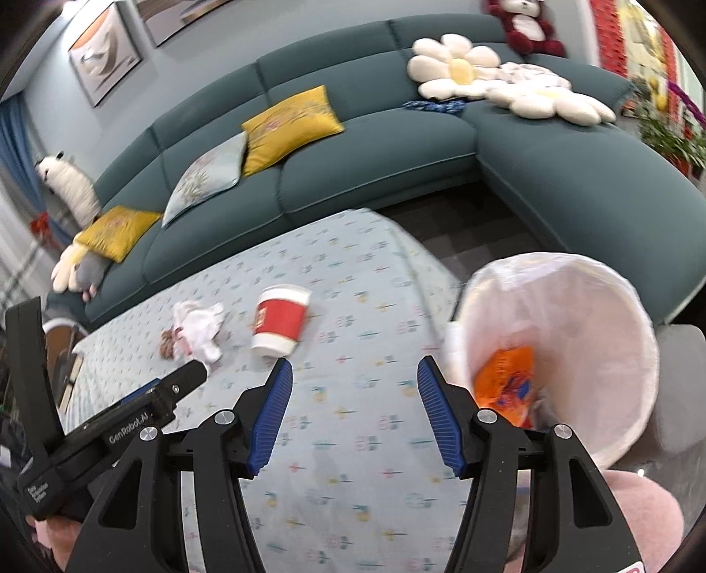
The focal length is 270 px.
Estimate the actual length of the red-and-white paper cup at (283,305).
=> Approximately 9.6 centimeters.
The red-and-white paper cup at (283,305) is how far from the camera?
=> Approximately 33.6 centimeters.
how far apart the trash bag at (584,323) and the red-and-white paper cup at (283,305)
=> 41.2 centimeters or so.
